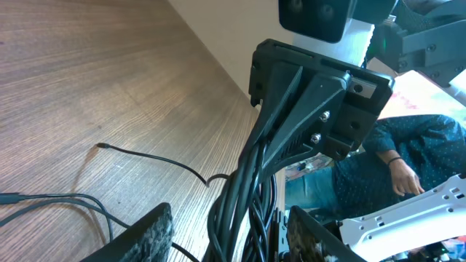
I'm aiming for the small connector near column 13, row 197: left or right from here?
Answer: Should be left.
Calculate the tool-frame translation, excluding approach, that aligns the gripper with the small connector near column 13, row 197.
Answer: Shift 0.210 metres to the left and 0.083 metres down.
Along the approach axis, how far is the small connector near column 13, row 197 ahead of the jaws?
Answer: 0.102 metres from the fingertips.
